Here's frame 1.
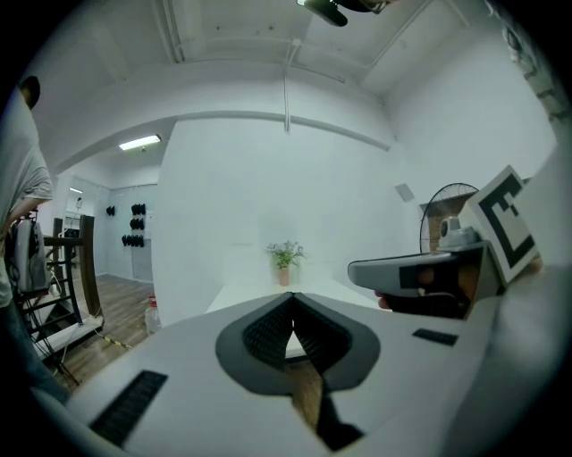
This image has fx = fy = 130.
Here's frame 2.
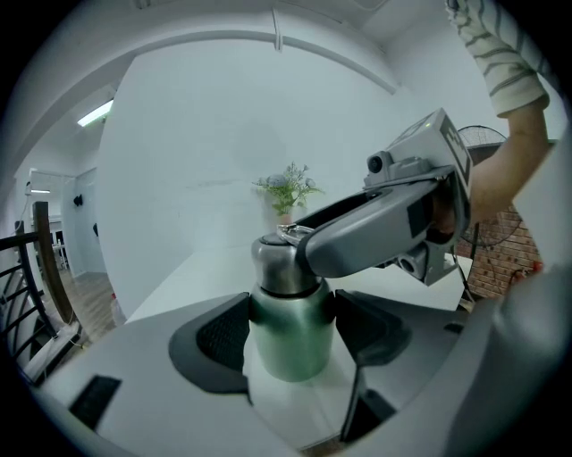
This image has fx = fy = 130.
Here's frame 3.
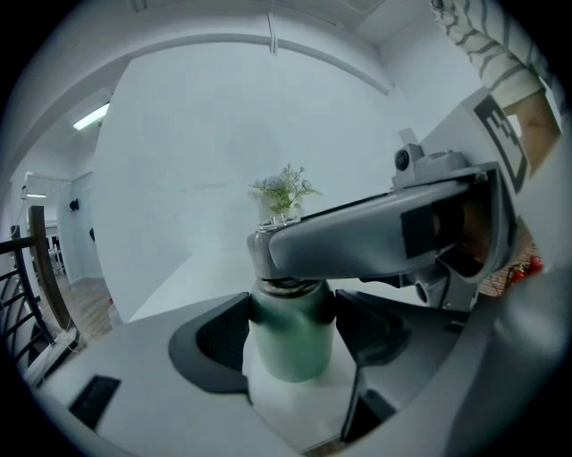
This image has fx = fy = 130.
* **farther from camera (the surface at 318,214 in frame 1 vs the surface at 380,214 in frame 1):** surface at 380,214 in frame 1
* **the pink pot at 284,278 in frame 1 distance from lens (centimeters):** 89.2
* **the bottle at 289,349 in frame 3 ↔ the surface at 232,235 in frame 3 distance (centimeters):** 52.3
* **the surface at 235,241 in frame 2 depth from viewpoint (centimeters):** 56.4
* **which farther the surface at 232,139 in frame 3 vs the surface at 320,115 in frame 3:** surface at 320,115 in frame 3
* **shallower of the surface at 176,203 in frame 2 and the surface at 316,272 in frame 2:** surface at 316,272 in frame 2
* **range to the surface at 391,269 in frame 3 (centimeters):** 4.5
